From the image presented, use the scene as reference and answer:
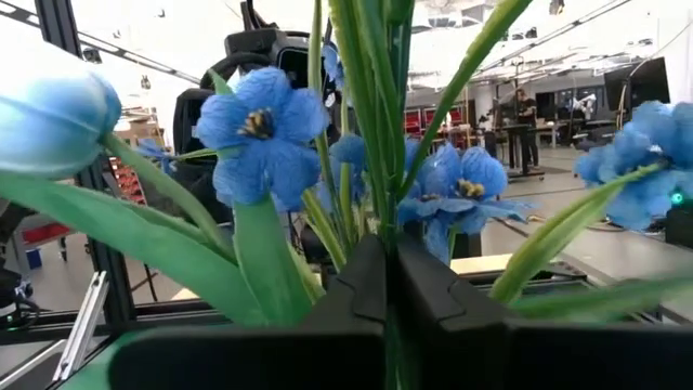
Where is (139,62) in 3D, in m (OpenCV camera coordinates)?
(-2.564, -1.639, 4.335)

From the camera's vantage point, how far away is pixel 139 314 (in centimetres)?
59.5

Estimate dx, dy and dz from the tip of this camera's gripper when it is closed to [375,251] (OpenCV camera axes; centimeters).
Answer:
(-0.3, -0.4, -2.1)

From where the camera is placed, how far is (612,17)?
418.5cm

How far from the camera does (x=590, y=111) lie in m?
4.580

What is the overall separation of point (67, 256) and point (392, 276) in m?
5.441

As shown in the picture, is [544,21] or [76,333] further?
[544,21]

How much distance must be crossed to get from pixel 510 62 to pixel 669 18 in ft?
5.465

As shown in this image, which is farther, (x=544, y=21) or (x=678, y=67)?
(x=544, y=21)

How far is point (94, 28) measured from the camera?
412.4cm

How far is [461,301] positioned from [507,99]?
5559mm

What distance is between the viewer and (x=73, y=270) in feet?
12.438

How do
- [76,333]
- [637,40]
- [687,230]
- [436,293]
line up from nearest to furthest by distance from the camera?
[436,293] < [76,333] < [687,230] < [637,40]

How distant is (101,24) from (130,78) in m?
0.655

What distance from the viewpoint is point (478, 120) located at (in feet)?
16.538

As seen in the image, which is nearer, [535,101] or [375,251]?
[375,251]

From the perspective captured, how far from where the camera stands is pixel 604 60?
437.4cm

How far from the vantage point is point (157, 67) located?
4.416m

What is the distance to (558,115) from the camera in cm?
476.5

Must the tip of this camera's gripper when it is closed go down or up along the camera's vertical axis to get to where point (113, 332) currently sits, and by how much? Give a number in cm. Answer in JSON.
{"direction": "down", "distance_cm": 20.5}

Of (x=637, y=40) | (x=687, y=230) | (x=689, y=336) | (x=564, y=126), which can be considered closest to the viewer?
(x=689, y=336)

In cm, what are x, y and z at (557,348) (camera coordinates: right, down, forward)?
(2.1, 1.5, 3.3)

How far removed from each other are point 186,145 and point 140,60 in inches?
197.13

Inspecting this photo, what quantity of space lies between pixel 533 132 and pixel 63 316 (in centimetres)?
548.1

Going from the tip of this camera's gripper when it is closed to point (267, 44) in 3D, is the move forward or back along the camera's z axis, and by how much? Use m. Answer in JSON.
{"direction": "forward", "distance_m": 0.209}

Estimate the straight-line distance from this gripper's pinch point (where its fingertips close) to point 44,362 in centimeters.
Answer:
62.9

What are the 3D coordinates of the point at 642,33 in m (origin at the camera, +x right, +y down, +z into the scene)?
(3.408, -1.827, 3.951)
